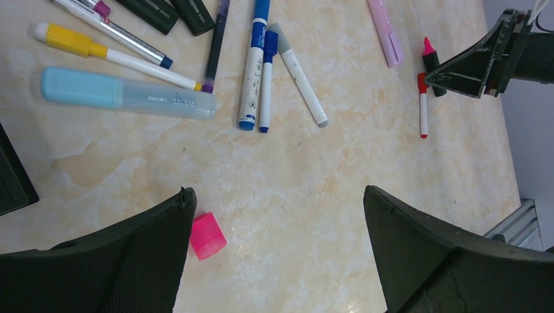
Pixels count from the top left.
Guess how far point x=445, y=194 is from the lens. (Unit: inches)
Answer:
18.1
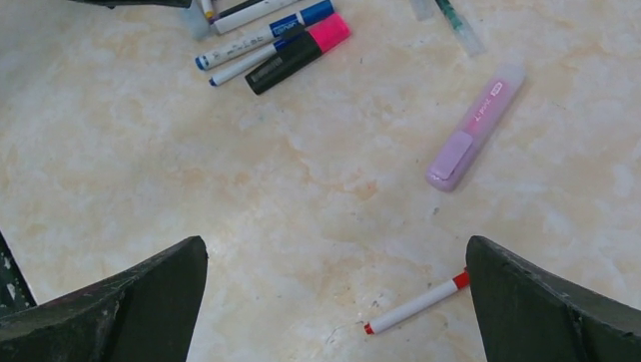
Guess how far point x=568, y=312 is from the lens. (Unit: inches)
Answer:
3.2
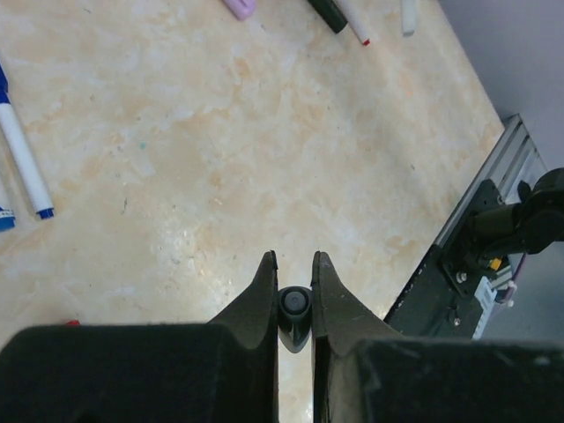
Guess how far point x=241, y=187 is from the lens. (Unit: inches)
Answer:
12.6
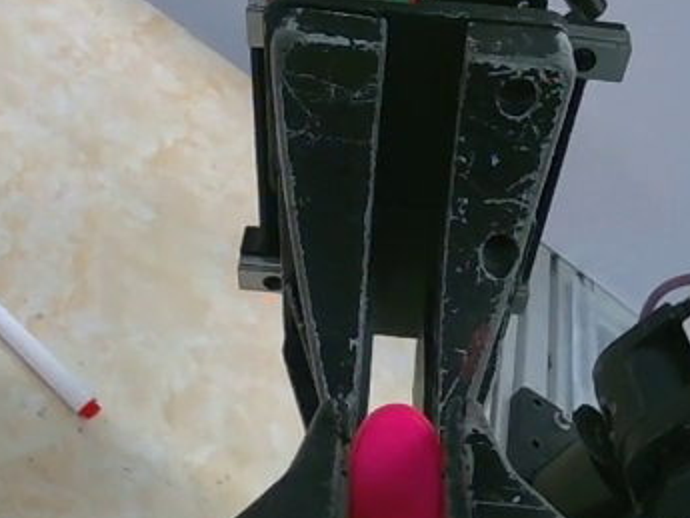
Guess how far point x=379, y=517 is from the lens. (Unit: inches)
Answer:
4.9
